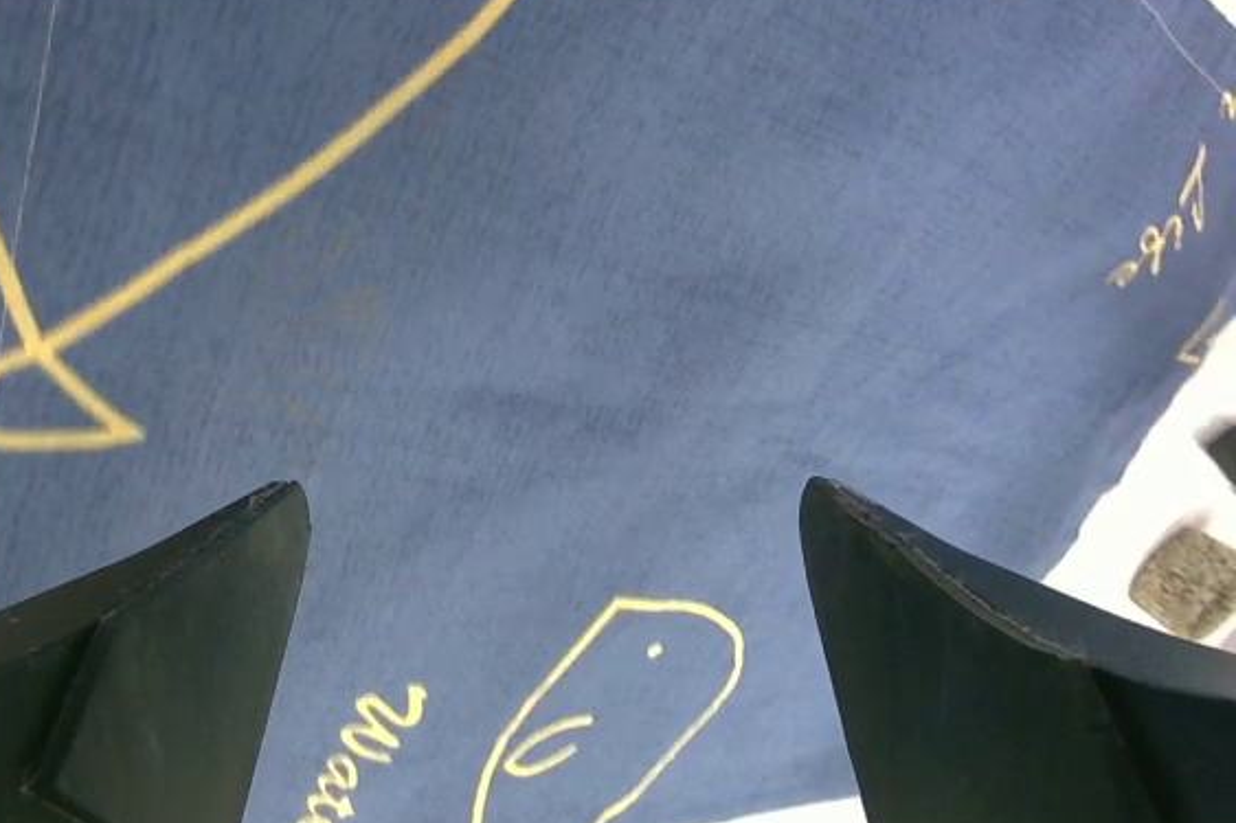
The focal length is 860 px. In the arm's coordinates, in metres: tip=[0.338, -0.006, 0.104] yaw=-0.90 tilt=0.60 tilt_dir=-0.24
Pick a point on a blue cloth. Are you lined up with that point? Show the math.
Blue cloth: at (813, 170)
Where the gripper would land if lowered vertically: (388, 319)
Gap right in the picture ≈ 0.134 m
Gap up in the picture ≈ 0.020 m
Picture right, in the arm's axes = (cos(yaw), sin(yaw)) = (cos(-0.90), sin(-0.90)) = (0.622, -0.783)
Picture up, in the arm's axes = (-sin(yaw), cos(yaw)) = (0.783, 0.622)
Move = gap right * picture right + gap up * picture up = 0.134 * (0.622, -0.783) + 0.020 * (0.783, 0.622) = (0.099, -0.092) m
Goal = tip + move = (0.338, -0.006) + (0.099, -0.092) = (0.437, -0.098) m
Distance to move = sqrt(0.099^2 + (-0.092)^2) = 0.135 m
Lined up (within 0.02 m)? 0.135 >= 0.02, so no
